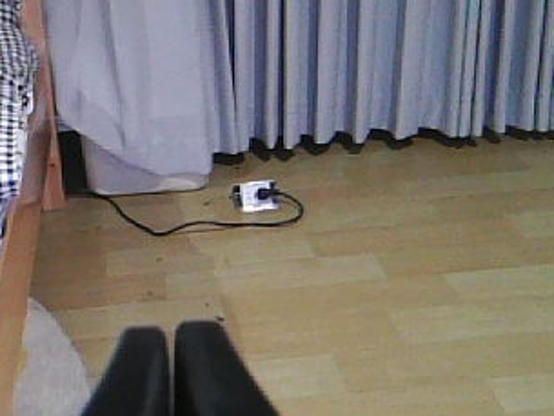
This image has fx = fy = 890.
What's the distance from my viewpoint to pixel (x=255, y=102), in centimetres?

Around 257.8 cm.

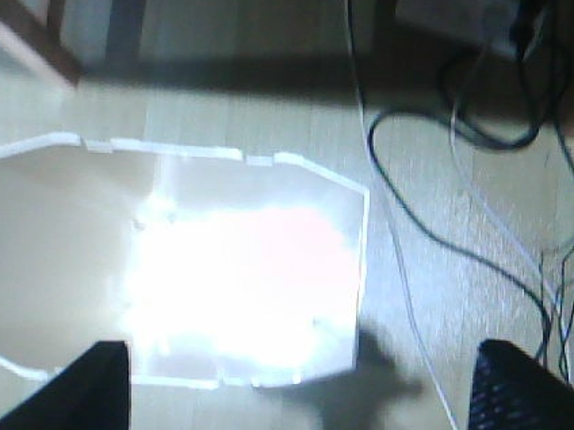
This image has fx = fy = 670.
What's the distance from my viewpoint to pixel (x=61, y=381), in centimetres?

Around 10.0 cm.

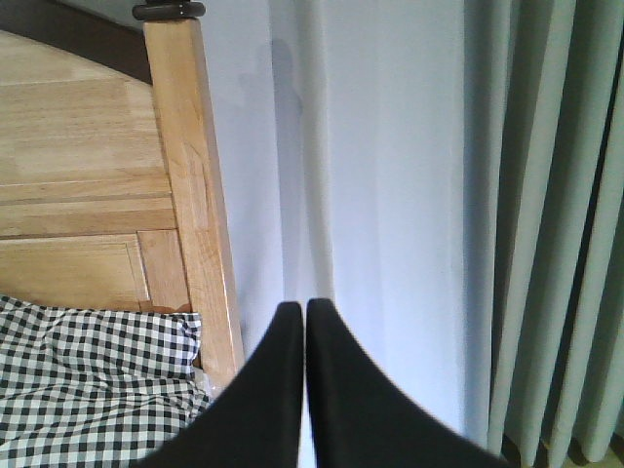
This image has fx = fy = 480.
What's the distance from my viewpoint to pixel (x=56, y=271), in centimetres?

Around 76.8 cm.

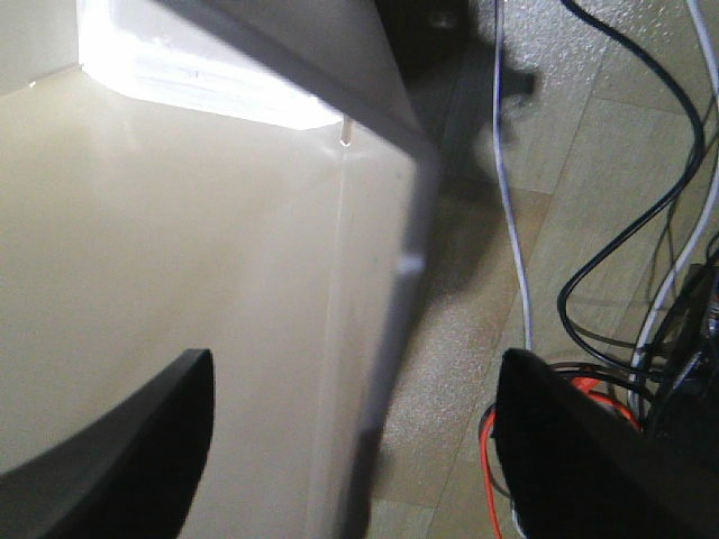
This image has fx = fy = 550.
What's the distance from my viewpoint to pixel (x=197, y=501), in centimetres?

Around 21.2 cm.

